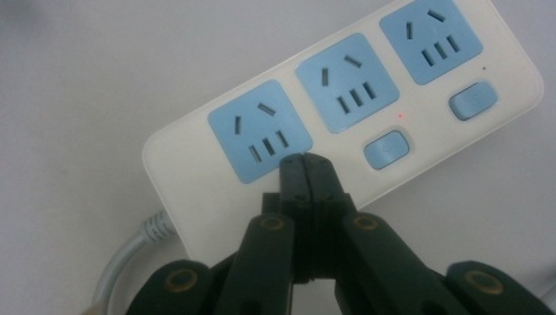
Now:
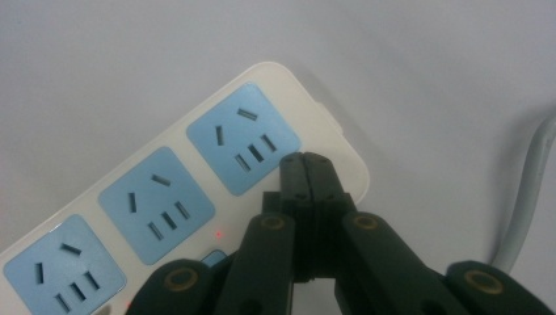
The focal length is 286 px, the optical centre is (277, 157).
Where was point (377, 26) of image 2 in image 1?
out of view
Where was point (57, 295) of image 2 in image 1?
[250, 147]
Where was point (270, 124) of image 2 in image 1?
[456, 27]
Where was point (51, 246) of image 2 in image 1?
[250, 103]
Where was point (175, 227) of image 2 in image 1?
[361, 104]
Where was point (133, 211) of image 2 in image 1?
[325, 85]
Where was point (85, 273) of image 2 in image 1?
[277, 132]
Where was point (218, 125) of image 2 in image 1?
[409, 21]
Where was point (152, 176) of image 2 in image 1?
[345, 56]
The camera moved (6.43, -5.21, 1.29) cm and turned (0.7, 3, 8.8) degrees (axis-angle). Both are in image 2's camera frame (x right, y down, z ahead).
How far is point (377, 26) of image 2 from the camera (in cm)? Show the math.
In image 1: out of view, so can't triangulate
Estimated depth ≈ 15.0 cm
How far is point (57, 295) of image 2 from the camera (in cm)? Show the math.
In image 1: (250, 147)
Lens distortion: small
Without the rotation = (250, 147) rotated by (-0.7, -3, -8.8) degrees = (234, 156)
Disparity in x = 234 − 57 = 177 px
Pixels from centre = 234 − 277 = -43 px
Depth = (focal length × move right − pixels from centre × move ahead) ÷ disparity = (286 × 6.43 − (-43) × 1.29) ÷ 177 = (1838.98 − (-55.47)) ÷ 177 = 1894.45 ÷ 177 = 10.7 cm
